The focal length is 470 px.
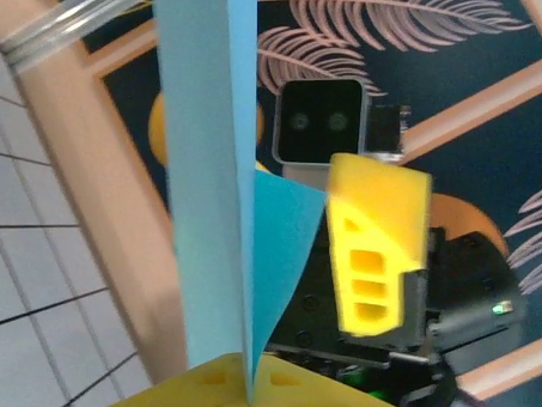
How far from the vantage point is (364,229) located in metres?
0.134

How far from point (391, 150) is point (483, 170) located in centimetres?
52.9

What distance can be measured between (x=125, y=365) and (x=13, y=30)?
0.542 m

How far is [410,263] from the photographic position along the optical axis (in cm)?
13.8

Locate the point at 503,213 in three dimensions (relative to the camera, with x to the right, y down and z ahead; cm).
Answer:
(33.0, 1.4, 69.7)

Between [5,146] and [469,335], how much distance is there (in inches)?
22.46

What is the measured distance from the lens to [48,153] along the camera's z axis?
0.709 m

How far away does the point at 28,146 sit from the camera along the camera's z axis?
2.099 feet

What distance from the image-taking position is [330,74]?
72.8 cm

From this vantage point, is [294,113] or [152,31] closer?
[294,113]

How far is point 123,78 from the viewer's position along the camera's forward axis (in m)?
0.755

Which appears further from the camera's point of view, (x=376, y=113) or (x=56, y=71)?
(x=56, y=71)

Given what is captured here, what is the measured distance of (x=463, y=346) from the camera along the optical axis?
27.2 centimetres

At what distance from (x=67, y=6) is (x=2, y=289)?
19.05 inches

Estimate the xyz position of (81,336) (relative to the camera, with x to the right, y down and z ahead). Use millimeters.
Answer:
(-224, 158, 543)

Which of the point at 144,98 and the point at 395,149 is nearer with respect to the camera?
the point at 395,149

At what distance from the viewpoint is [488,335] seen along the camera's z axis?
26.9 centimetres

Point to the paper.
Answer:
[208,156]
